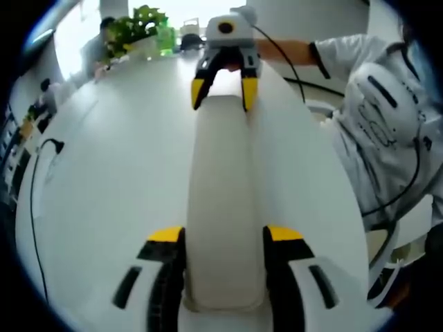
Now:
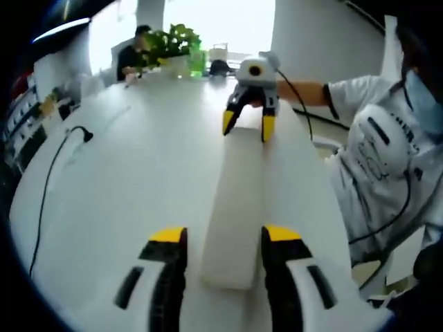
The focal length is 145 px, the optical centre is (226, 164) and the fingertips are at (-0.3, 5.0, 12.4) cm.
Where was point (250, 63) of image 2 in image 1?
[219, 20]
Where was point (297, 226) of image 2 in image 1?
[301, 211]
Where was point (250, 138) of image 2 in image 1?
[228, 107]
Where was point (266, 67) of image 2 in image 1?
[240, 22]
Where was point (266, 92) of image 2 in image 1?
[243, 51]
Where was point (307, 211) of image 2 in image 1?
[313, 189]
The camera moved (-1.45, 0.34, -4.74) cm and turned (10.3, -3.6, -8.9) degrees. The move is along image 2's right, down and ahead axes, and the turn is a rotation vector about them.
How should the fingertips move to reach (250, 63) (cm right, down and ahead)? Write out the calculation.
Same point in image 1: (219, 20)
Lens distortion: too large to triangulate
Estimated depth ≈ 22.0 cm
Right of the camera ≈ 4.6 cm
Down from the camera ≈ -18.9 cm
From the fingertips = (right, down, depth) − fingertips = (4.6, -18.9, 22.0) − (-0.3, 5.0, 12.4) = (4.9, -23.9, 9.6) cm
Would the fingertips close on that exact spot? no
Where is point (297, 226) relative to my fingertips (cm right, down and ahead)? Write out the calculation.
Same point in image 1: (301, 211)
Lens distortion: significant, but it mostly cancels in the depth
With the camera's turn undone = (301, 211) rotated by (-10.3, 3.6, 8.9) degrees = (309, 258)
Shift in y = 258 − 226 = 32 px
Pixels from centre = 258 − 164 = 94 px
Depth = (focal length × move down − pixels from centre × move ahead) ÷ shift = (145 × 0.34 − 94 × (-4.74)) ÷ 32 = (49.3 − (-445.56)) ÷ 32 = 494.86 ÷ 32 = 15.5 cm
Right of the camera ≈ 9.0 cm
Down from the camera ≈ 7.8 cm
From the fingertips = (right, down, depth) − fingertips = (9.0, 7.8, 15.5) − (-0.3, 5.0, 12.4) = (9.3, 2.8, 3.1) cm
Would the fingertips close on that exact spot? no
